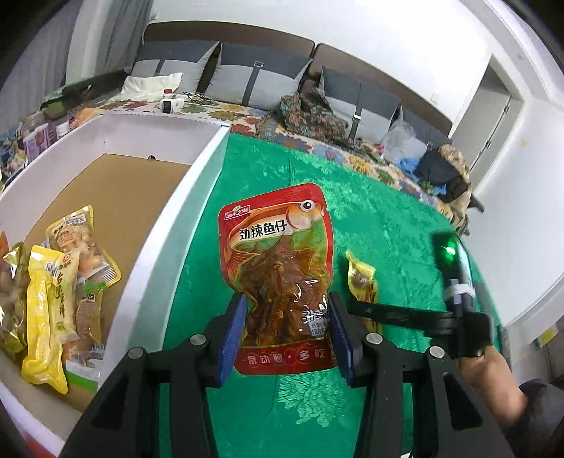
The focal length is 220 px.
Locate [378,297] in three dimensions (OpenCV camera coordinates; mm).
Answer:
(149, 87, 314)

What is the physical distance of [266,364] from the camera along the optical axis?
0.10 meters

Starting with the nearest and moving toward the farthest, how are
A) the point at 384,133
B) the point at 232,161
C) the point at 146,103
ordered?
the point at 232,161 → the point at 146,103 → the point at 384,133

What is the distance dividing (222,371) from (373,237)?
1.382ft

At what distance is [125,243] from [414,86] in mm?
1907

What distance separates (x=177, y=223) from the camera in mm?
187

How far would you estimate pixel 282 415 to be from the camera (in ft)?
0.56

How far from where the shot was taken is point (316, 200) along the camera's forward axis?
0.453 feet

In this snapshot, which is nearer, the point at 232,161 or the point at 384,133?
the point at 232,161

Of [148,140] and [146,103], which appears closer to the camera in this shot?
[148,140]

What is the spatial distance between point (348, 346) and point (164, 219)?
17.2cm

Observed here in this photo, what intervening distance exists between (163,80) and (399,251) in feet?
4.74

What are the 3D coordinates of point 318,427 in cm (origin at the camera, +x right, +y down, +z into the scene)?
(3.7, 19.6, 16.7)

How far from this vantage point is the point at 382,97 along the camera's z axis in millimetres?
1110

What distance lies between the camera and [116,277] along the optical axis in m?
0.20

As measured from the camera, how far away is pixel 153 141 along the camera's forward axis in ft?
1.14

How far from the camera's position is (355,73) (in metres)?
1.07

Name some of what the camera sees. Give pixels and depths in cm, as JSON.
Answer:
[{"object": "red fish snack pouch", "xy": [278, 282], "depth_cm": 12.1}, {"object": "white box", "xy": [169, 225], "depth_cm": 16.8}]
